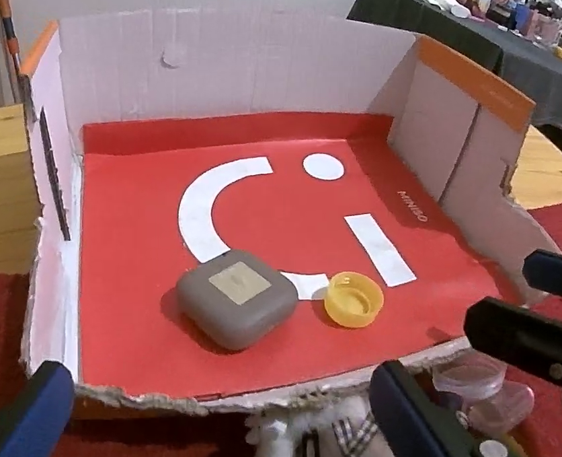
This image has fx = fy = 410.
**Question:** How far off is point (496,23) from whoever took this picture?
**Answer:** about 118.1 centimetres

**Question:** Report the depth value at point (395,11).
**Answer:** about 114.2 centimetres

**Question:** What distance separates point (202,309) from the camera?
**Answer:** about 17.8 centimetres

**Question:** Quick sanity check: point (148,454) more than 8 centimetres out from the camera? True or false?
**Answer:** true

